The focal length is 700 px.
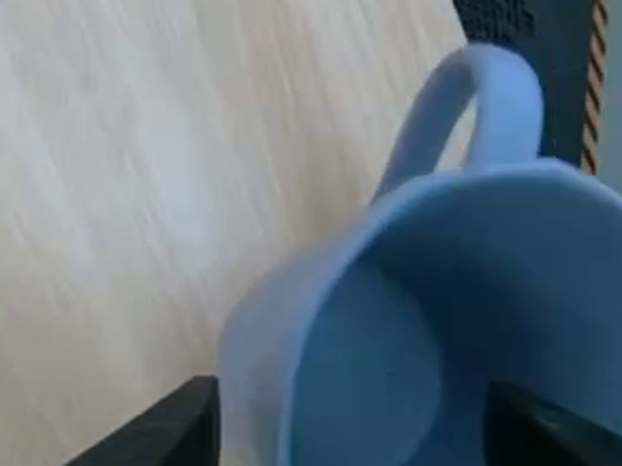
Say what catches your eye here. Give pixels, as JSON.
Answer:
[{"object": "pale grey-blue mug", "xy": [454, 304]}]

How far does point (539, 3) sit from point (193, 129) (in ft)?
2.114

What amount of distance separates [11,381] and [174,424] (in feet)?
0.807

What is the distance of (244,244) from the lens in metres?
0.196

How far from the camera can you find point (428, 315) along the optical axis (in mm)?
192

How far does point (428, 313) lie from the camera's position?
7.51 inches

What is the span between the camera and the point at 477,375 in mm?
180

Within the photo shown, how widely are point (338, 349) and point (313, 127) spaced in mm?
62

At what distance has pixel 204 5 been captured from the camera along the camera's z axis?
0.196 m

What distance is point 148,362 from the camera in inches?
8.53

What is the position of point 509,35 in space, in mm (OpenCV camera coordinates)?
(197, -195, 716)

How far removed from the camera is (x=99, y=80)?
0.198 metres

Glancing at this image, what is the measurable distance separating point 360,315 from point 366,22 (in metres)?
0.085

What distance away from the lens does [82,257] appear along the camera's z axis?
212 millimetres

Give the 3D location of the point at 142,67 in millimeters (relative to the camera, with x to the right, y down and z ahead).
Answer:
(-47, -46, 195)
